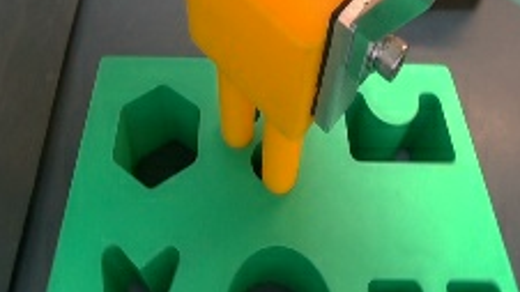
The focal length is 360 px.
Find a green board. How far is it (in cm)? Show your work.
Location: (387, 237)
Endpoints: (63, 231), (498, 231)
Size in pixels = 498 - 63 = 435 px
True size ≈ 22.8 cm
Depth = focal length · true size / size in pixels = 360 · 22.8 / 435 = 18.9 cm
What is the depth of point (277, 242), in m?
0.184
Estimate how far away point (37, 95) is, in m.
0.261
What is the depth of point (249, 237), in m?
0.185
